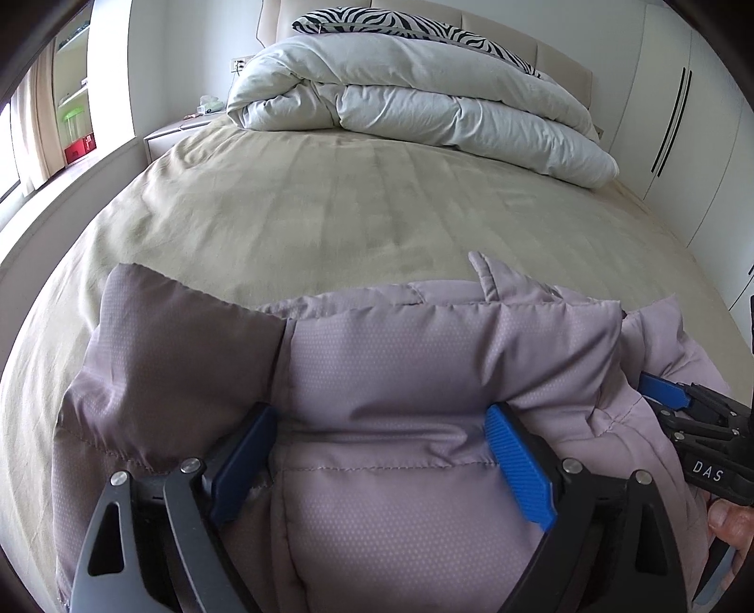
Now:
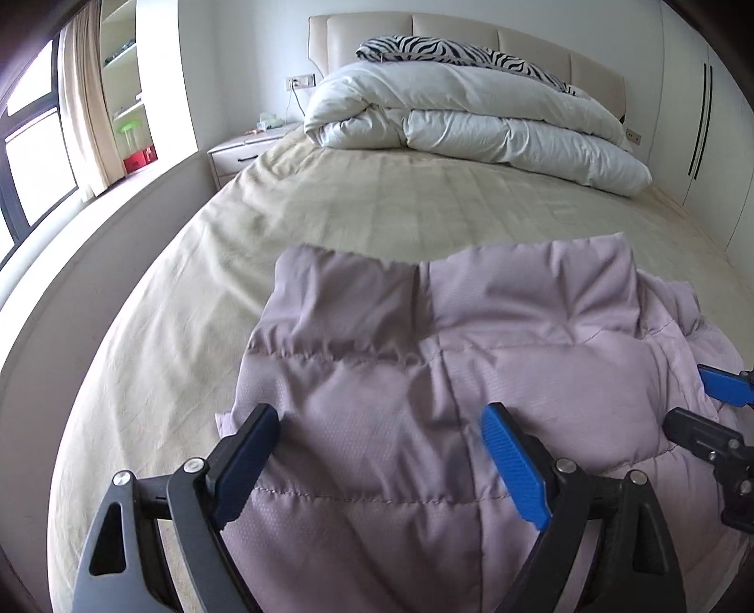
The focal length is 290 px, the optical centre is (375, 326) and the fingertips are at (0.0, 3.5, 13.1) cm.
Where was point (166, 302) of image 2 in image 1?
[41, 336]
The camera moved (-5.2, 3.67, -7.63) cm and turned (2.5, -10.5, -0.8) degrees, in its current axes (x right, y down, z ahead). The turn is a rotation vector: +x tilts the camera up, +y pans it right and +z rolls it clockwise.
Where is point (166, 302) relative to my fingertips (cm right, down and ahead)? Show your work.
Match in image 1: (41, 336)
Lens distortion: too large to triangulate
Estimated depth: about 25.4 cm
Right of the camera: about -22.8 cm
Down from the camera: about -2.6 cm
From the fingertips = (right, down, depth) - fingertips = (-22.8, -2.6, 25.4) - (0.0, 3.5, 13.1) = (-22.8, -6.1, 12.3) cm
Between the fingers? no
